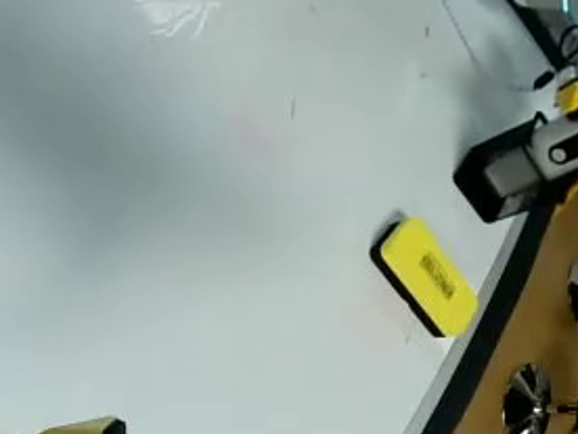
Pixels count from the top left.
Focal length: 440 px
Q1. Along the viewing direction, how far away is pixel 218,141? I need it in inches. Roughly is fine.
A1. 13 inches

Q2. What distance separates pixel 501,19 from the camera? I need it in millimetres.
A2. 616 millimetres

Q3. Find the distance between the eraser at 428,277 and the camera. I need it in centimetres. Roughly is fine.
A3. 36 centimetres

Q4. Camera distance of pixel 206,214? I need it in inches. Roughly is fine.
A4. 12 inches

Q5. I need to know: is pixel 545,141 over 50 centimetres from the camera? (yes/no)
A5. no

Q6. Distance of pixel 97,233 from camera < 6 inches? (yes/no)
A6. no

